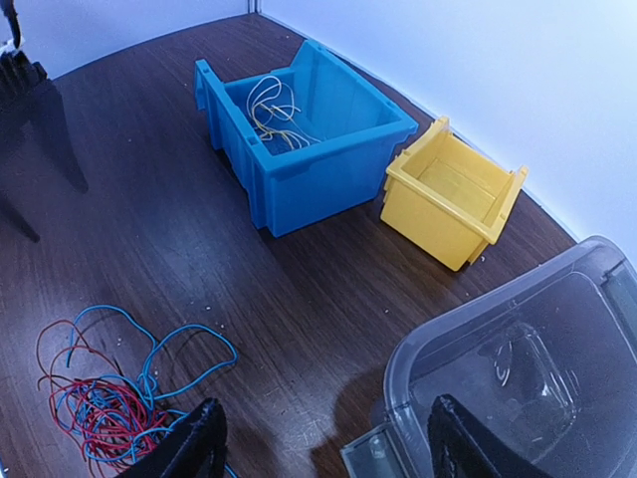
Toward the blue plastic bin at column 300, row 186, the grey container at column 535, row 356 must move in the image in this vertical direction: up.
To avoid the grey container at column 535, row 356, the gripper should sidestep left.
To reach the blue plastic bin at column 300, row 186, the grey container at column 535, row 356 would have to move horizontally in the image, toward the left.
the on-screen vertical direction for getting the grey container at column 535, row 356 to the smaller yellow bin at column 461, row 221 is up
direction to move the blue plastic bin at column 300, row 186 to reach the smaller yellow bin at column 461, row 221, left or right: right
